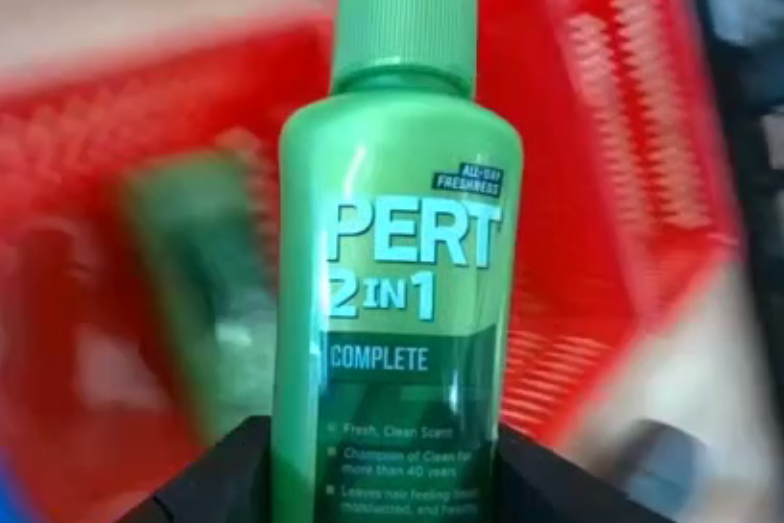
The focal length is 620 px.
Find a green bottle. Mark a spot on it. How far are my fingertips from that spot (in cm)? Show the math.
Where the fingertips would meet: pixel (370, 445), depth: about 11.0 cm
Green bottle: pixel (394, 312), depth: about 8.2 cm
Ahead = object depth - fingertip depth = 8.2 - 11.0 = -2.8 cm
Right of the fingertips: about 0.1 cm
Down from the fingertips: about -2.2 cm
Total distance = sqrt(ahead^2 + right^2 + down^2) = sqrt((-2.8)^2 + 0.1^2 + (-2.2)^2) = 3.6 cm
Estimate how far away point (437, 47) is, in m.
0.087
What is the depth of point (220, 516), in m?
0.070
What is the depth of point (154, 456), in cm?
18.5
